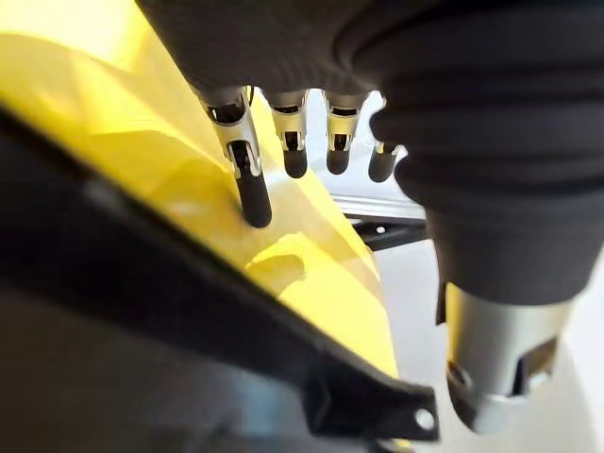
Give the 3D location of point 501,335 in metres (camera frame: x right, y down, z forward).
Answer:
(0.043, 0.021, 0.067)

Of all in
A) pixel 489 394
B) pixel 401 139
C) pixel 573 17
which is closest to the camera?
pixel 573 17

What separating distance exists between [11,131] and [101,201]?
0.024 m

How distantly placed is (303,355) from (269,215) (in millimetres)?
68

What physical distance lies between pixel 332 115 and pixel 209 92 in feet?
0.216

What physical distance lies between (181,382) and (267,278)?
0.193 feet

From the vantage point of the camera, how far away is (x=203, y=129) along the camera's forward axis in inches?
5.30

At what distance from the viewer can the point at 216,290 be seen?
0.109m

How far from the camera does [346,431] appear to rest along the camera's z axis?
128 mm

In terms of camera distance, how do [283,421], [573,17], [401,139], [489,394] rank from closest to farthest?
1. [573,17]
2. [401,139]
3. [489,394]
4. [283,421]

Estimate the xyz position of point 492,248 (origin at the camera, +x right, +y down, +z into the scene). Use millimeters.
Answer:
(34, 1, 55)

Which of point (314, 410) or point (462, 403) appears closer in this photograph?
point (462, 403)

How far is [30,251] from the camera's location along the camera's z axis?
0.071 meters

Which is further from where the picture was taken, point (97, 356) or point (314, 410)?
point (314, 410)

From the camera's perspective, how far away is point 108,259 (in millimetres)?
86

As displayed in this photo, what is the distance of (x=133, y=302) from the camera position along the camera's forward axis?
89 mm

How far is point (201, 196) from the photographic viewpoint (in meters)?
0.123

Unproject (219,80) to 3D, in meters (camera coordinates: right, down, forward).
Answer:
(-0.024, -0.045, 0.081)

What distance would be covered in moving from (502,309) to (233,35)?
82 mm

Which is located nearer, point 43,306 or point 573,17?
point 573,17

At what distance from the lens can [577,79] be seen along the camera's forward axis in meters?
0.039

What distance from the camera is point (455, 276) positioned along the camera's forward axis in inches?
2.58

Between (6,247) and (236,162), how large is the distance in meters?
0.074
